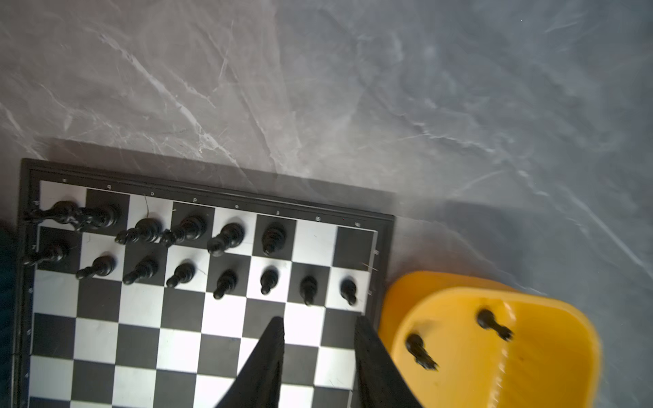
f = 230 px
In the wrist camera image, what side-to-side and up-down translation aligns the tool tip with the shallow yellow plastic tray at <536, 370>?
The move is 20.3 cm right and 14.2 cm down.
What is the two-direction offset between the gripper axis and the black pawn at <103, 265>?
To line the gripper up with the black pawn at <103, 265> in its own frame, it should move 17.5 cm left and 4.5 cm down.
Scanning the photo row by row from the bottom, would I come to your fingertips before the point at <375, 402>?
No.
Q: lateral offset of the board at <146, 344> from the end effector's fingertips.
Something like 15.0 cm left.
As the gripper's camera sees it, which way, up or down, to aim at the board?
Needs to go down.
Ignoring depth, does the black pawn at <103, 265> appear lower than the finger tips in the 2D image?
No.
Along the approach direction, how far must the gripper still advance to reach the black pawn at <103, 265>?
Roughly 8.5 cm ahead of the tips.
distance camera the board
Depth: 20.3 cm.
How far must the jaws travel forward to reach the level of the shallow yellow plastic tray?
The shallow yellow plastic tray: 5.8 cm.
